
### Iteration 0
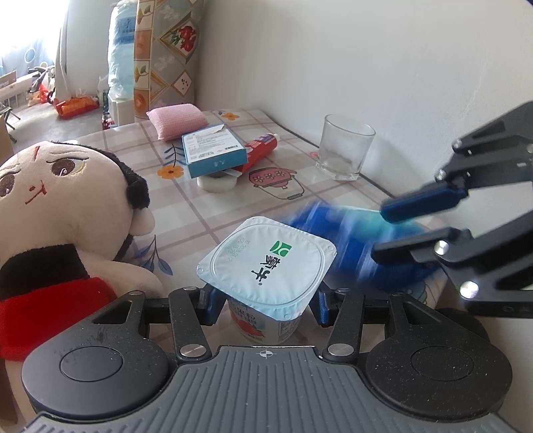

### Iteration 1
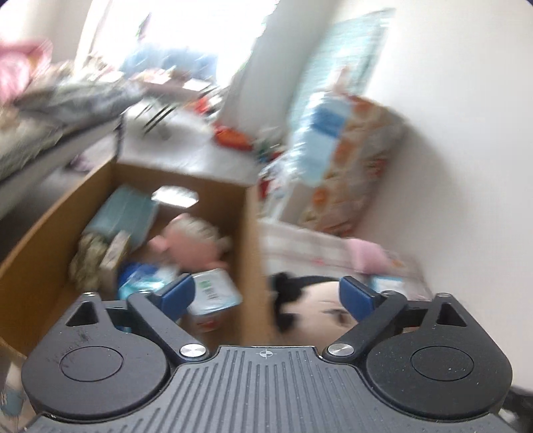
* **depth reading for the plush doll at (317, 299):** 10.5 inches
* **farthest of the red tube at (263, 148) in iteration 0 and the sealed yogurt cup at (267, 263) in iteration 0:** the red tube
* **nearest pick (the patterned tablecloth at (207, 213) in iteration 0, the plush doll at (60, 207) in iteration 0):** the plush doll
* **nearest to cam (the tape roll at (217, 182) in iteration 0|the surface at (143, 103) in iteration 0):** the tape roll at (217, 182) in iteration 0
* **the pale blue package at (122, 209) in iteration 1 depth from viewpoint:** 14.2 inches
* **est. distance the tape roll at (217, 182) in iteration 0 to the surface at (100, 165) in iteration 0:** 5.9 inches
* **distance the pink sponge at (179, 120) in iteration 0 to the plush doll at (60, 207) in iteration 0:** 11.6 inches
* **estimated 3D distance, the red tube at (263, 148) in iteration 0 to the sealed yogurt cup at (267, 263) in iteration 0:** 9.9 inches
